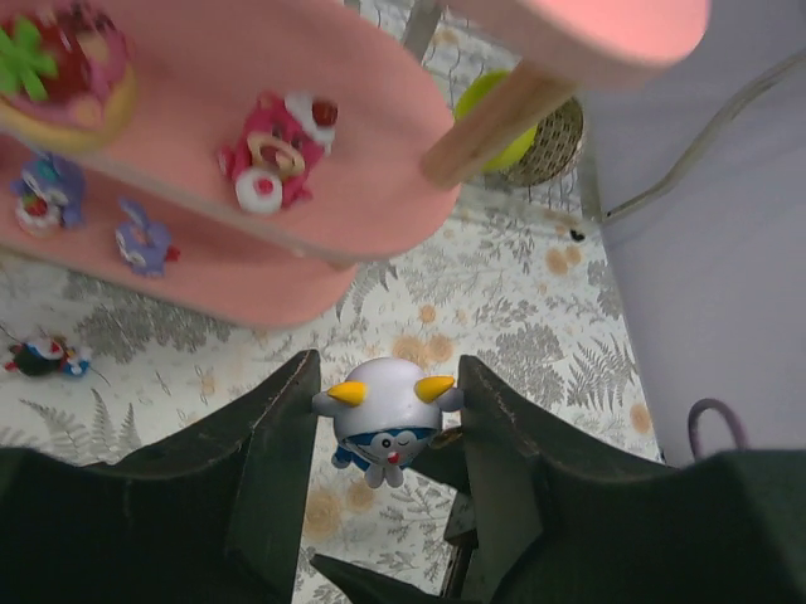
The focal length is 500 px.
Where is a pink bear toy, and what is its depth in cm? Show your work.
Pixel: (286, 137)
Edges: (249, 210), (299, 93)
Apparent size = sqrt((299 - 249)^2 + (210 - 93)^2) = 127 px
Real size: about 5.8 cm
Distance from the camera = focal length * real size / apparent size = 500 * 5.8 / 127 = 22.8 cm
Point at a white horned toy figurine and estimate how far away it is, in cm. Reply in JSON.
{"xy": [387, 408], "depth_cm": 13.4}
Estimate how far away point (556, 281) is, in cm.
65.2
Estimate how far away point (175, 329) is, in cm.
40.2
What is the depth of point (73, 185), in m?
0.33
